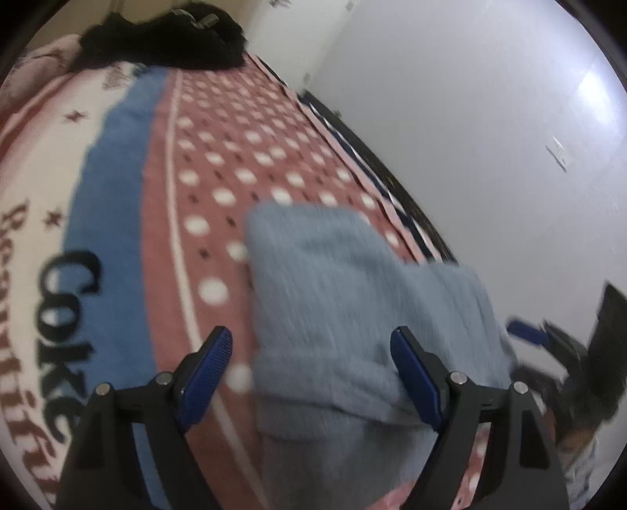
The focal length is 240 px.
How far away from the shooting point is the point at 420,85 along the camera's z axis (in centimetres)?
120.2

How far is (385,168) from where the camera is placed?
162.6 centimetres

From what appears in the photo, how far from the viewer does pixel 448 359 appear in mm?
148

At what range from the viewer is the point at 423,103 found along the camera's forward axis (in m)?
1.23

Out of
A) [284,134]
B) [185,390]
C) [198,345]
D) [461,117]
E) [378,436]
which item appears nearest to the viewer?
[185,390]

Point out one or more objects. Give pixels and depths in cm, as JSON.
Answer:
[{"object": "light blue-grey pants", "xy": [333, 282], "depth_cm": 15.2}, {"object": "bedspread", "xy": [235, 165], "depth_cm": 23.6}]

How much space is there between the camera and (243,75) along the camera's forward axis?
0.44 m

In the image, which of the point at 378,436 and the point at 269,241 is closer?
the point at 378,436

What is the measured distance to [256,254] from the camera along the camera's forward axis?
5.95 inches

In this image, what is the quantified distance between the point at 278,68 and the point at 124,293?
2599mm

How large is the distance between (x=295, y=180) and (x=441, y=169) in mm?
1431

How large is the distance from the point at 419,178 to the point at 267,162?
149.0cm

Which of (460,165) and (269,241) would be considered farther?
(460,165)

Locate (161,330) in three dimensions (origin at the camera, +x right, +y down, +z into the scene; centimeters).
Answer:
(-9.4, 4.2, 12.6)

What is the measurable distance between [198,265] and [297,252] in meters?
0.07

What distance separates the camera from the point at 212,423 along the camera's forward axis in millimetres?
106

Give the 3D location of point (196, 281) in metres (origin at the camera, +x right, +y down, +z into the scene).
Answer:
(-0.080, 0.012, 0.154)

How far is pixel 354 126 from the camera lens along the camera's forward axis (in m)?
1.77
